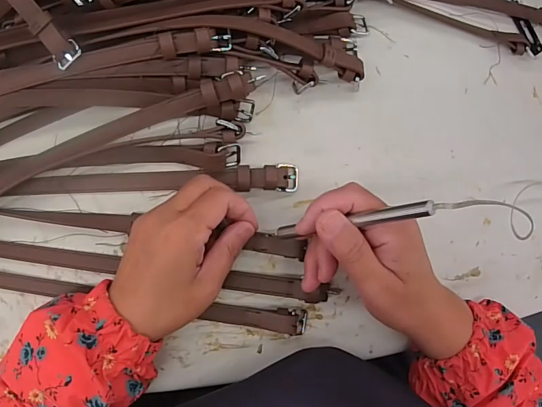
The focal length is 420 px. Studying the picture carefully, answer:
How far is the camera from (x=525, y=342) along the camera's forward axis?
11.12 inches

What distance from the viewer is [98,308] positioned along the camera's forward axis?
10.30 inches

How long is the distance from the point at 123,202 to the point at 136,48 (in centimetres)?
12.5

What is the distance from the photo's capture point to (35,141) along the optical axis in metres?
0.318

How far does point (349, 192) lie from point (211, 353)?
17.2 centimetres

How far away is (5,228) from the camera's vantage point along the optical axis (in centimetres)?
31.4

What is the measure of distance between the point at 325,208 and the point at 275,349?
0.447ft

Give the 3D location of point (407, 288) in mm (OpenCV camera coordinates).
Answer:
(88, 52, 255)

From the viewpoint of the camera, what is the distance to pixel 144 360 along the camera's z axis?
0.875 ft

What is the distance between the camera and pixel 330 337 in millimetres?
332

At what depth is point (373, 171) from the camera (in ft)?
1.126

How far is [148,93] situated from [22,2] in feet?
0.410

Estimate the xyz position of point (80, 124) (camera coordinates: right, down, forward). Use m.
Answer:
(-0.157, -0.070, 0.321)

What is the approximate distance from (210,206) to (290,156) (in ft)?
0.304

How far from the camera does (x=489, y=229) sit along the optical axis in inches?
13.71

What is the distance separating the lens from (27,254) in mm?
317

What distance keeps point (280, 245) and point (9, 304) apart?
0.245 metres

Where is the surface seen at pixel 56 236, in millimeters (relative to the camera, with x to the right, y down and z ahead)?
(-180, 25, 320)
